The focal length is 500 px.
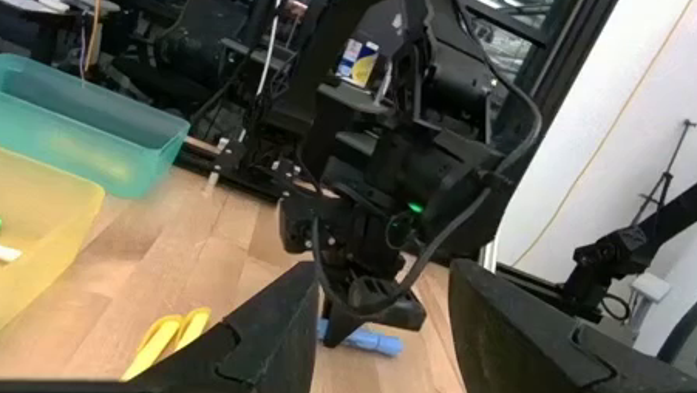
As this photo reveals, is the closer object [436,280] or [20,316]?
[20,316]

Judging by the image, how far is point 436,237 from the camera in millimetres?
346

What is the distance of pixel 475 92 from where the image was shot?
15.57 inches

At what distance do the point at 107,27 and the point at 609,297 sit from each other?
2.971m

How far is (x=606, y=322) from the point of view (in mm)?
871

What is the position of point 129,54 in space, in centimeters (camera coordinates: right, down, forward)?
(-133.2, -85.8, 299.9)

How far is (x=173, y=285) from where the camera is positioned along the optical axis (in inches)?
17.61

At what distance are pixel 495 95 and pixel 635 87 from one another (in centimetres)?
297.4

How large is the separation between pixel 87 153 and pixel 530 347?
0.569 metres

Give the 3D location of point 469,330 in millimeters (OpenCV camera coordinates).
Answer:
(22, 24, 91)

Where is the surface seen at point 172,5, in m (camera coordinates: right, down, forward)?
(-1.061, -1.149, 2.982)

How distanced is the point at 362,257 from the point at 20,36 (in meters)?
1.957

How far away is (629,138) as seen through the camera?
10.051 feet

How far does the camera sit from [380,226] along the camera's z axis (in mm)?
405

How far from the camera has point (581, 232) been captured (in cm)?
317.4

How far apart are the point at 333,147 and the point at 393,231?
0.304 ft

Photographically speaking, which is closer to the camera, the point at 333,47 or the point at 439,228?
the point at 439,228

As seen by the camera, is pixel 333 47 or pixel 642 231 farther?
pixel 642 231

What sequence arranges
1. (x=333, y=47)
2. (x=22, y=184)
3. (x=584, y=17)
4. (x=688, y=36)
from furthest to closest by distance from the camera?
(x=688, y=36) > (x=584, y=17) > (x=333, y=47) > (x=22, y=184)

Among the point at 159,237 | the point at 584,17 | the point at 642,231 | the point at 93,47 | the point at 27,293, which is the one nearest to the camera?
the point at 27,293

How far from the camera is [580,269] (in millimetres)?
877

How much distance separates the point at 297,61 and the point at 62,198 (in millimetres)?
357

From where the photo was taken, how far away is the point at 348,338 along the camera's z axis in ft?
1.529
